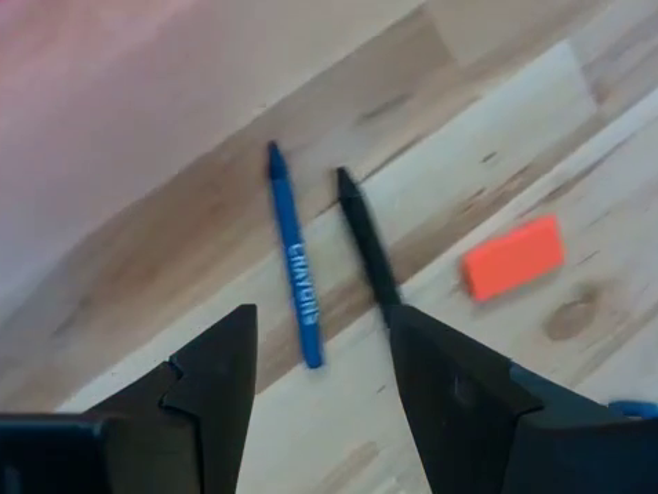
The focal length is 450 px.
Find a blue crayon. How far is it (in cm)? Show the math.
Pixel: (280, 182)
Edge pixels: (274, 142), (317, 367)
Size in pixels = sqrt((317 - 274)^2 + (367 - 142)^2) = 229 px
Physical size: about 8.9 cm
Depth = focal length * physical size / size in pixels = 450 * 8.9 / 229 = 17.5 cm
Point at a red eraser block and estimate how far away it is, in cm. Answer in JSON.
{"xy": [523, 254], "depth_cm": 19.4}
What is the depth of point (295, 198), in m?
0.171
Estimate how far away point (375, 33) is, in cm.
17.1
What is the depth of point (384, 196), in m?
0.179
